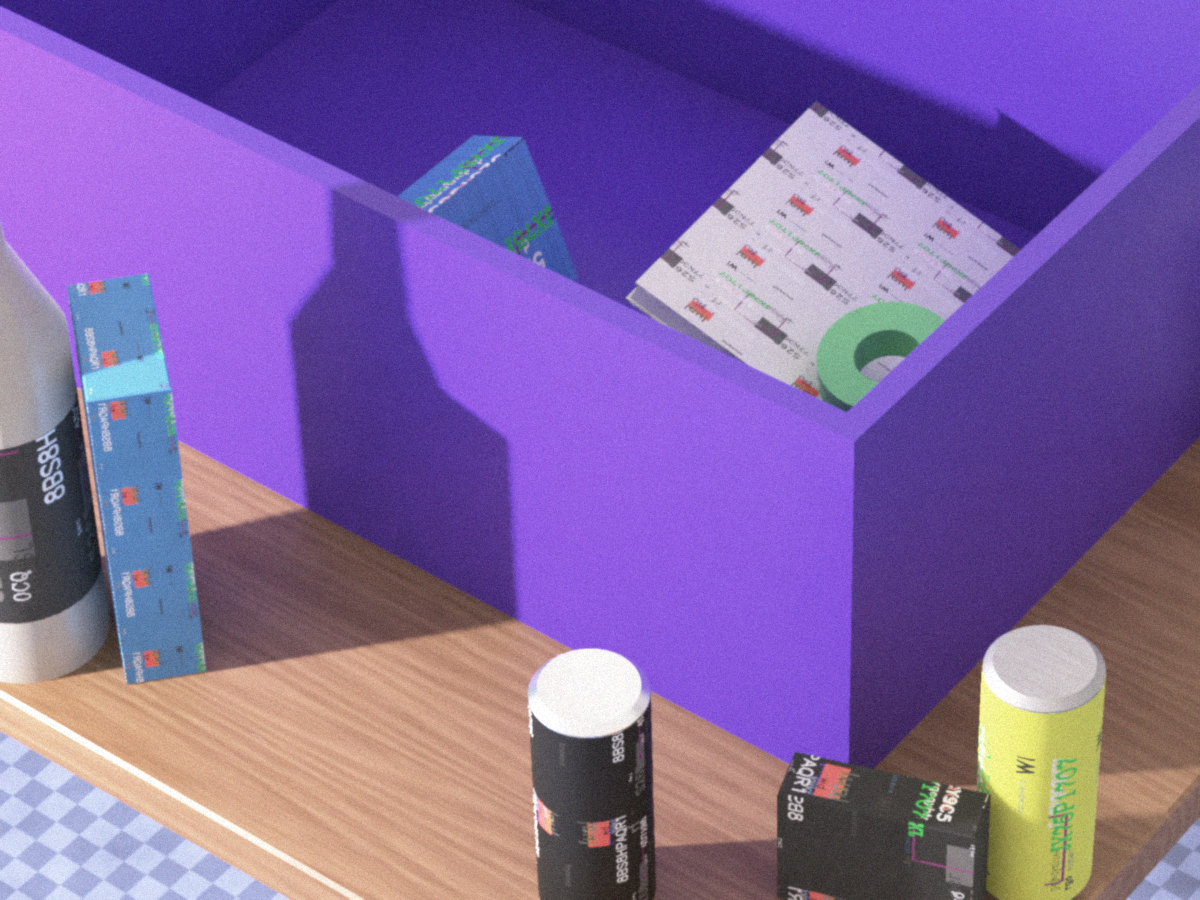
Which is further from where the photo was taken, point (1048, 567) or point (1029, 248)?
point (1048, 567)

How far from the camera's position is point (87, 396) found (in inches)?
76.76

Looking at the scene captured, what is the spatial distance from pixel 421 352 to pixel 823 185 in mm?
254

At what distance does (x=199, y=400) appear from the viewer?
85.19 inches

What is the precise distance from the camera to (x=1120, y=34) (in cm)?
217.4

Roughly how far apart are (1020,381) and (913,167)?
375 millimetres

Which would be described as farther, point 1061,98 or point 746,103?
point 746,103

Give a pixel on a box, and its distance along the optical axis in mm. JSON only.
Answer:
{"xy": [137, 477], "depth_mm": 1983}

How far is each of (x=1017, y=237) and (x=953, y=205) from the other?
103 mm

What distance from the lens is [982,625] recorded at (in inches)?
80.77

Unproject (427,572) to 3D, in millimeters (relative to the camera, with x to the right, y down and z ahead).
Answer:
(-84, 60, 2121)

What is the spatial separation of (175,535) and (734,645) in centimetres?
26.3

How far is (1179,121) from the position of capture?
2.013 meters

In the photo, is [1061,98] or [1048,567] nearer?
[1048,567]

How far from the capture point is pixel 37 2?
2245 millimetres

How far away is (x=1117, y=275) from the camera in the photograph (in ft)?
6.603

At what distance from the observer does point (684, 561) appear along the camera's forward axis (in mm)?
1982

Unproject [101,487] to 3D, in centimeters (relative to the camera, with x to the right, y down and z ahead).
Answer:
(-22.7, 1.7, 198.3)
